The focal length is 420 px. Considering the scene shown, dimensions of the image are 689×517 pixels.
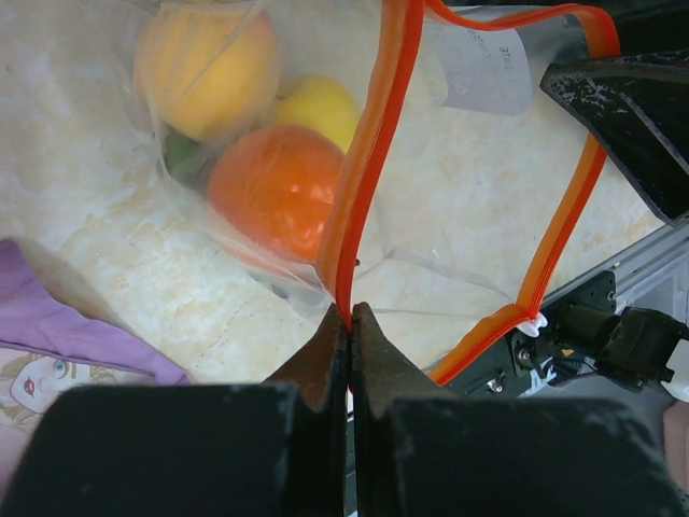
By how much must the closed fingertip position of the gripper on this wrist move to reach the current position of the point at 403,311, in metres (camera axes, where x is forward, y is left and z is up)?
(0.290, -0.054, -0.036)

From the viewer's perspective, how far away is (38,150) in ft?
0.888

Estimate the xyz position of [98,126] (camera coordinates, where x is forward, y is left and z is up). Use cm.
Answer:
(28.2, 17.1, 9.0)

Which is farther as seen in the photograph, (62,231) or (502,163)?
(502,163)

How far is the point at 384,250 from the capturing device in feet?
1.348

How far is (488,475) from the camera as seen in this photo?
3.0cm

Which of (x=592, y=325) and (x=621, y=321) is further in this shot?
(x=592, y=325)

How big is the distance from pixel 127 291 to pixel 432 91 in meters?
0.314

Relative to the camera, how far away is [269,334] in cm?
37.7

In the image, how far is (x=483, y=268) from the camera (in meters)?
0.478

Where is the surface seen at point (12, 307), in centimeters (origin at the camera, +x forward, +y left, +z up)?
(26.5, 21.6, -3.1)

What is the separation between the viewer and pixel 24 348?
288 millimetres

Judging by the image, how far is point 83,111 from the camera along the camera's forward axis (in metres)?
0.276

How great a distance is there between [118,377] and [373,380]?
31.0 centimetres

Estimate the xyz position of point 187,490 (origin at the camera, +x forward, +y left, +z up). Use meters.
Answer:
(0.029, 0.011, -0.016)

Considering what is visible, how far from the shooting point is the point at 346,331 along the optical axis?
0.117m

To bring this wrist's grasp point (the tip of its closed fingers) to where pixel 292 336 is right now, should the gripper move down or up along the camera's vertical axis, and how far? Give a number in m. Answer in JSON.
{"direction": "down", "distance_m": 0.052}

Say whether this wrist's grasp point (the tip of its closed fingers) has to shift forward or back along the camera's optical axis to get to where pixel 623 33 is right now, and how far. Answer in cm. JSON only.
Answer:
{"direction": "forward", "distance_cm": 2.0}

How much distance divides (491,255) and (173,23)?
1.235ft

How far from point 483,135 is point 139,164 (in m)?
0.324

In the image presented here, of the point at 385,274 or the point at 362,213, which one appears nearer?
the point at 362,213

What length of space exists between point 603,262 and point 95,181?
0.603 metres

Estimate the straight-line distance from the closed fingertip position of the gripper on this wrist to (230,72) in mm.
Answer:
203

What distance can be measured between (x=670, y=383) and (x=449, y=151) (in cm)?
31.4

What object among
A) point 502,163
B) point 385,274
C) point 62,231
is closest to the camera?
point 62,231

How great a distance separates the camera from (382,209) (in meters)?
0.399

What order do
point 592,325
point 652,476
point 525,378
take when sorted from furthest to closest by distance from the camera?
point 525,378, point 592,325, point 652,476
